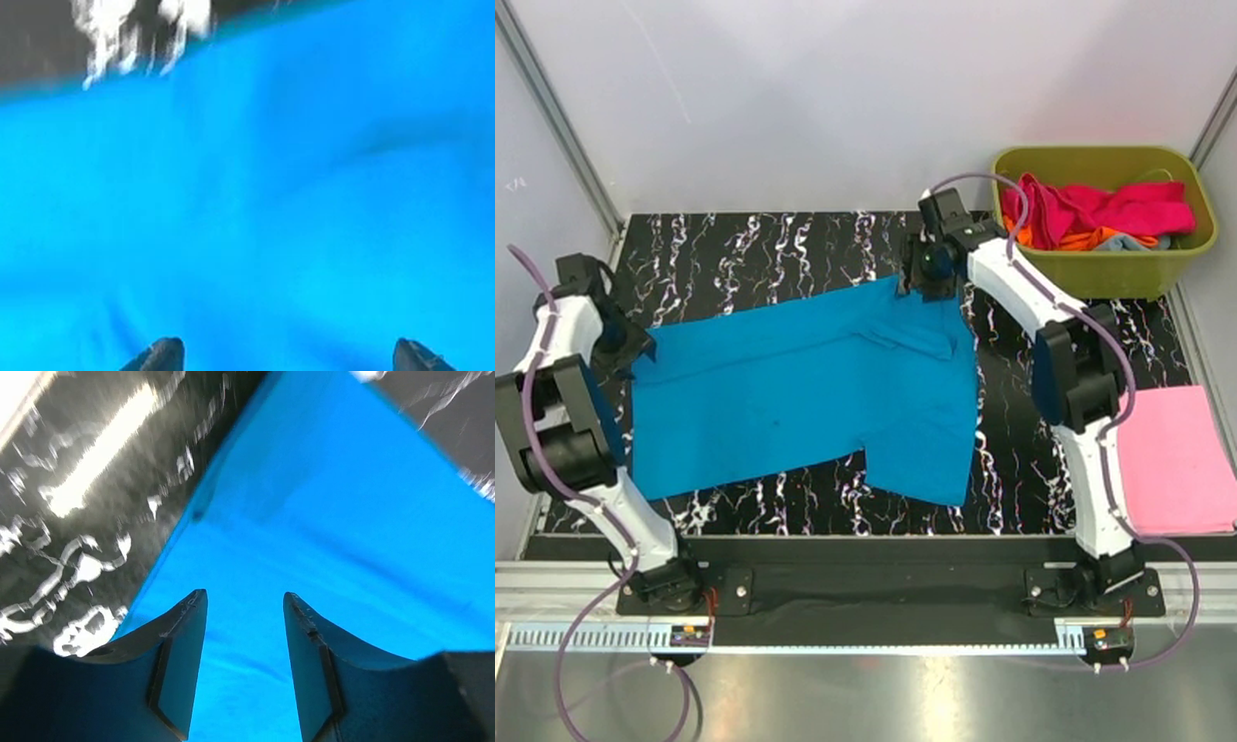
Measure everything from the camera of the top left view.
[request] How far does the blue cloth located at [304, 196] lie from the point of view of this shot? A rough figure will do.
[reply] It's roughly 22cm from the lens.
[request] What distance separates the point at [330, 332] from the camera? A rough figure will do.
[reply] Roughly 22cm.
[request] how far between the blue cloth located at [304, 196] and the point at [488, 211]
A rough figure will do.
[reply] Just about 6cm.
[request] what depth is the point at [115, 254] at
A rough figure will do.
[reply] The depth is 25cm.
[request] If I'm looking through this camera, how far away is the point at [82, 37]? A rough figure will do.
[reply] About 25cm.
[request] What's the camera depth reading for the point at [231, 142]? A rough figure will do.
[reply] It's roughly 23cm from the lens.
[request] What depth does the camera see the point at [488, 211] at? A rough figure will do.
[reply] About 19cm.
